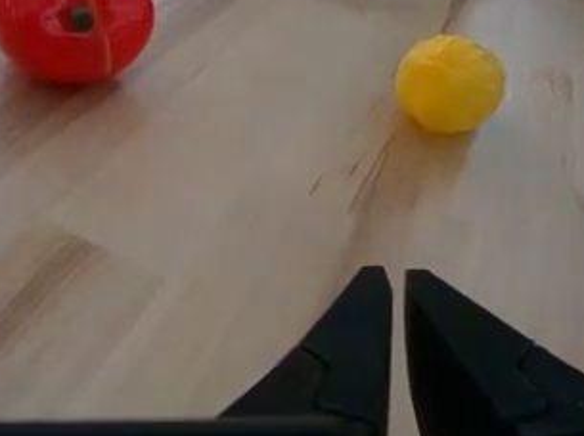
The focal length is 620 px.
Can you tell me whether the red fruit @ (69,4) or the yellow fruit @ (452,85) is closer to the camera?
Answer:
red fruit
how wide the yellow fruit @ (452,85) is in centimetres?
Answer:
5.1
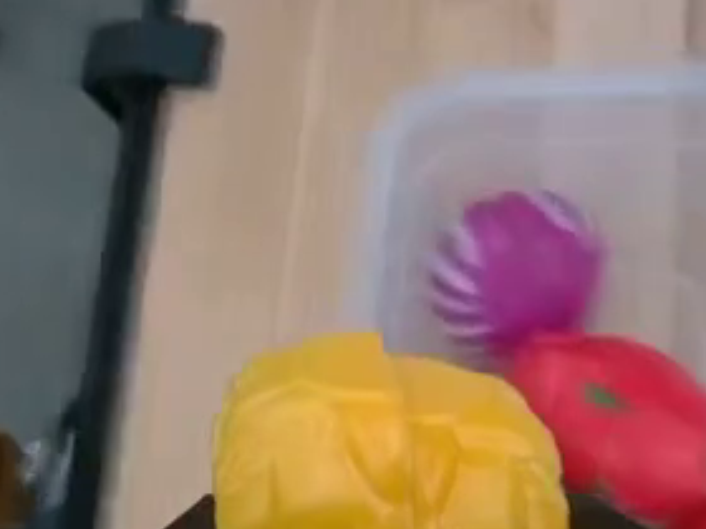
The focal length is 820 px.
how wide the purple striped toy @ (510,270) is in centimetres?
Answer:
5.3
